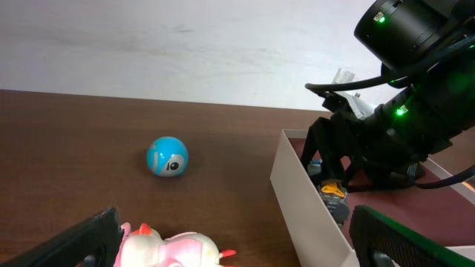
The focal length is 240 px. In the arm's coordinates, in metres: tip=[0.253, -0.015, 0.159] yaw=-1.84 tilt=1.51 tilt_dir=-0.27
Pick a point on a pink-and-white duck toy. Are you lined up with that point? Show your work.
Pink-and-white duck toy: at (187, 251)
Going straight down, the gripper lands: below the image
Gap right in the image ~ -0.029 m
Gap up in the image ~ 0.066 m
Image right, in the arm's axes = (cos(yaw), sin(yaw)) = (cos(-1.84), sin(-1.84)) = (-0.266, -0.964)
Image up, in the arm's axes = (-sin(yaw), cos(yaw)) = (0.964, -0.266)
Move = gap right * image right + gap up * image up = -0.029 * (-0.266, -0.964) + 0.066 * (0.964, -0.266) = (0.071, 0.010) m
New position = tip + move = (0.253, -0.015) + (0.071, 0.010) = (0.324, -0.005) m
Distance to move = sqrt(0.071**2 + 0.010**2) = 0.072 m
Lined up (within 0.02 m)? 0.072 >= 0.02, so no
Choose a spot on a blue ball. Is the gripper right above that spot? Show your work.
Blue ball: at (167, 153)
Going straight down, the gripper lands: below the image
Gap right in the image ~ -0.084 m
Gap up in the image ~ 0.209 m
Image right, in the arm's axes = (cos(yaw), sin(yaw)) = (cos(-1.84), sin(-1.84)) = (-0.266, -0.964)
Image up, in the arm's axes = (-sin(yaw), cos(yaw)) = (0.964, -0.266)
Move = gap right * image right + gap up * image up = -0.084 * (-0.266, -0.964) + 0.209 * (0.964, -0.266) = (0.224, 0.025) m
New position = tip + move = (0.253, -0.015) + (0.224, 0.025) = (0.477, 0.010) m
Distance to move = sqrt(0.224**2 + 0.025**2) = 0.225 m
Lined up (within 0.02 m)? 0.225 >= 0.02, so no
